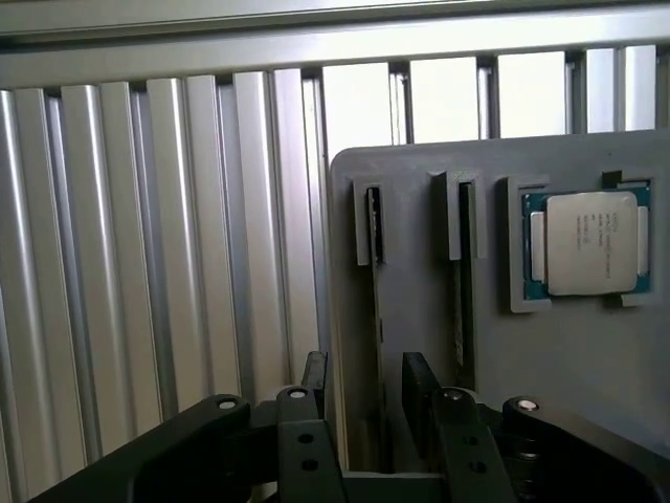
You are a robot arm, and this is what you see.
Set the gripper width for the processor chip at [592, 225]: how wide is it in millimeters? 38
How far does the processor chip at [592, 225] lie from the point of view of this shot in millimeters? 169
